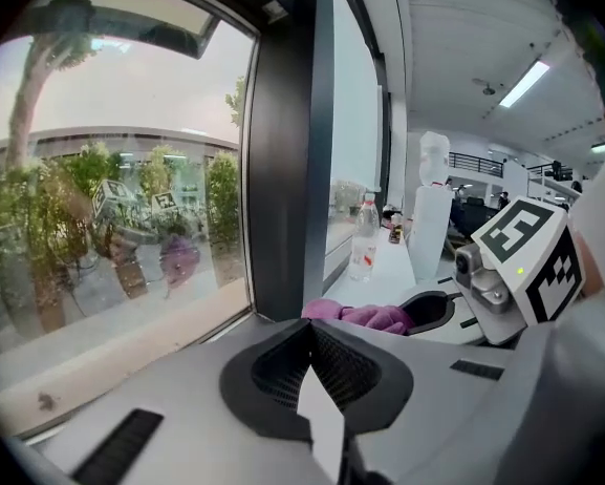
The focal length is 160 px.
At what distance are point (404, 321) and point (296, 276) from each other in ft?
0.480

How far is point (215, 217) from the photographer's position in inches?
9.05

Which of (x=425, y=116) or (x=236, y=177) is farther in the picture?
(x=425, y=116)

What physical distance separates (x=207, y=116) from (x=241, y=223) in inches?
7.00

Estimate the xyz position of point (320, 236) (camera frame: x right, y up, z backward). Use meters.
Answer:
(0.026, 0.009, -0.233)

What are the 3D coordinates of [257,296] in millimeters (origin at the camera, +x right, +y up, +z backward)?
(-85, -102, -285)

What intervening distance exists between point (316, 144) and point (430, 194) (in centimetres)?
143.8

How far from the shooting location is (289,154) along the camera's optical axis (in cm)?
18.4

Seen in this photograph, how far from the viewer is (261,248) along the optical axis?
0.809 feet

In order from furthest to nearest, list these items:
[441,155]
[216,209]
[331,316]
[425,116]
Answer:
[425,116] → [441,155] → [216,209] → [331,316]

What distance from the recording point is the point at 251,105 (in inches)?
7.66

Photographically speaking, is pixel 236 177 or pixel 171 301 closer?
pixel 171 301

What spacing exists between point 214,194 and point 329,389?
0.267 metres

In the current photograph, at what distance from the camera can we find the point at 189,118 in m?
0.159

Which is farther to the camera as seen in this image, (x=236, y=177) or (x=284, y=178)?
(x=236, y=177)

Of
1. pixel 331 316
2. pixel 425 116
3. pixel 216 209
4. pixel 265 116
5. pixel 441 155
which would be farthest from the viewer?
pixel 425 116

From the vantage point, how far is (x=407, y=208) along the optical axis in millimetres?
2136

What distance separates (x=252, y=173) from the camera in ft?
0.729

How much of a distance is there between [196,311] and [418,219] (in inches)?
61.08

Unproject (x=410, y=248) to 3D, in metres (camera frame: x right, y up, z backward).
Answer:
(0.972, -0.052, -1.262)

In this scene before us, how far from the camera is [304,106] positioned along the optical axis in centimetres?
15.8

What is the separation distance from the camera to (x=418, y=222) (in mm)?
1183

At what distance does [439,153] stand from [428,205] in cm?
46.0
